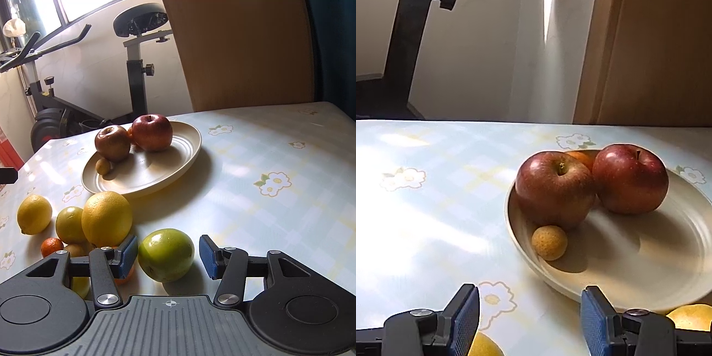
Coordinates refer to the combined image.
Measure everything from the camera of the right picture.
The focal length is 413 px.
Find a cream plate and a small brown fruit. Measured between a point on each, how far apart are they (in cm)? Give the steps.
Cream plate: at (668, 265), depth ~ 33.3 cm
Small brown fruit: at (549, 243), depth ~ 31.5 cm
Gap in the image plane ~ 10.5 cm
Depth gap = 33.3 - 31.5 = 1.8 cm
Total distance = sqrt(gap in the image plane**2 + depth gap**2) = sqrt(10.5**2 + 1.8**2) = 10.7 cm
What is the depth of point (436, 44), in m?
1.033
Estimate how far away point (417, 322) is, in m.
0.101
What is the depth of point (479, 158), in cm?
43.5
